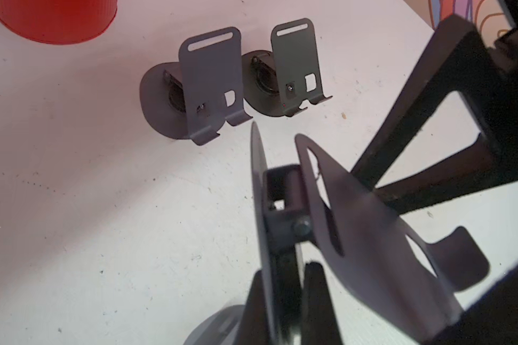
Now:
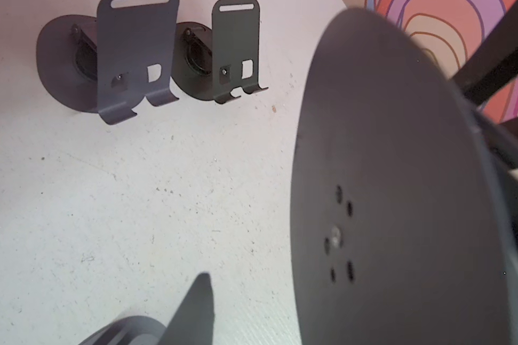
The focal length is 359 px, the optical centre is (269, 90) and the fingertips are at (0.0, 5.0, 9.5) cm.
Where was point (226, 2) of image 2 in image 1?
[282, 27]
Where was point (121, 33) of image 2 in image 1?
[199, 70]
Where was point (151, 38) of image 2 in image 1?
[223, 70]
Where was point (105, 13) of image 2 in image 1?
[184, 56]
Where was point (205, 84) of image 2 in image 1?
[275, 102]
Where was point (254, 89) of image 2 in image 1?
[319, 99]
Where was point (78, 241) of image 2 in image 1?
[187, 243]
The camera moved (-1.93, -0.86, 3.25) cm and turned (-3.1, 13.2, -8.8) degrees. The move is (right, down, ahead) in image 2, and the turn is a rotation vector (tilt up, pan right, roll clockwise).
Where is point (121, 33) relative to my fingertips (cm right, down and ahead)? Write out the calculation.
In image 1: (199, 70)
Lens distortion: small
With the camera's turn undone = (199, 70) rotated by (3.1, -13.2, 8.8) degrees = (113, 30)
Disparity in x = 113 − 121 = -8 px, too small to triangulate
Depth ≈ 23.0 cm
Right of the camera ≈ -9.5 cm
Down from the camera ≈ -3.4 cm
Offset = (right, down, depth) − fingertips = (-9.5, -3.4, 23.0) − (0.0, 5.0, 9.5) = (-9.5, -8.4, 13.5) cm
Would closing now pinch that exact spot? no
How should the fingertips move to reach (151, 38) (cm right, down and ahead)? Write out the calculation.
In image 1: (223, 70)
Lens distortion: small
With the camera's turn undone = (223, 70) rotated by (3.1, -13.2, 8.8) degrees = (140, 35)
Disparity in x = 140 − 151 = -11 px
Pixels from centre = 140 − 269 = -129 px
Depth = (focal length × move right − pixels from centre × move ahead) ÷ disparity = (359 × (-1.93) − (-129) × 3.25) ÷ (-11) = (-692.87 − (-419.25)) ÷ (-11) = -273.62 ÷ (-11) = 24.9 cm
Right of the camera ≈ -8.2 cm
Down from the camera ≈ -3.4 cm
Offset = (right, down, depth) − fingertips = (-8.2, -3.4, 24.9) − (0.0, 5.0, 9.5) = (-8.2, -8.4, 15.4) cm
Would closing now pinch that exact spot? no
